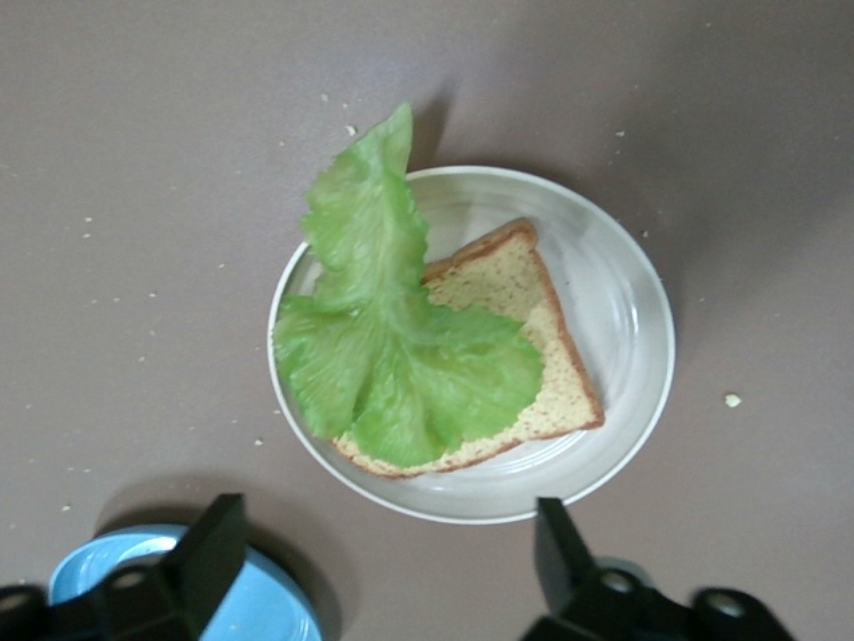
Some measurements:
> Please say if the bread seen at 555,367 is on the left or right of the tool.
I'd say right.
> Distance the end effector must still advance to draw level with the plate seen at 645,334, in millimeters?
Looks like 91 millimeters.
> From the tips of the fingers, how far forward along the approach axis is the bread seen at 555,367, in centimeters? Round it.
Roughly 10 centimeters ahead of the tips.
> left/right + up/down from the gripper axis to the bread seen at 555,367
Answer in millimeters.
The sideways and vertical offset from the gripper's axis to the bread seen at 555,367 is 74 millimeters to the right and 26 millimeters up.
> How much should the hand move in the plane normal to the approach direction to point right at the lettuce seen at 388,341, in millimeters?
It's 6 millimeters to the left and 46 millimeters up.
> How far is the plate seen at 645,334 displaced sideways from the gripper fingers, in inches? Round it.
Maybe 5 inches to the right.
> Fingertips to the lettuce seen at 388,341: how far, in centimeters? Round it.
Close to 7 centimeters.
